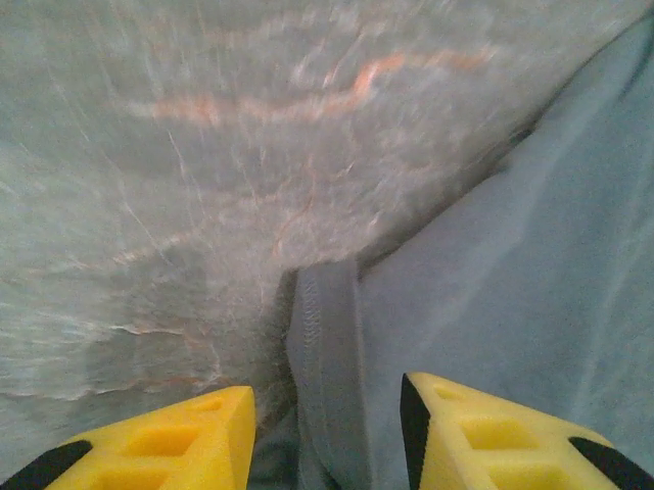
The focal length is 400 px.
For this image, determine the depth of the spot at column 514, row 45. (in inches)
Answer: approximately 8.5 inches
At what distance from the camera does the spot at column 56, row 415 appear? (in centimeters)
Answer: approximately 13.0 centimeters
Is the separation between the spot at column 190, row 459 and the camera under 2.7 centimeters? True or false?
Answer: false
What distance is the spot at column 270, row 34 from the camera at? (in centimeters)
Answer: approximately 16.6 centimeters
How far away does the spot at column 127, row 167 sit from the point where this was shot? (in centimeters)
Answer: approximately 14.3 centimeters
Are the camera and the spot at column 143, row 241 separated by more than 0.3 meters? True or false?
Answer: false
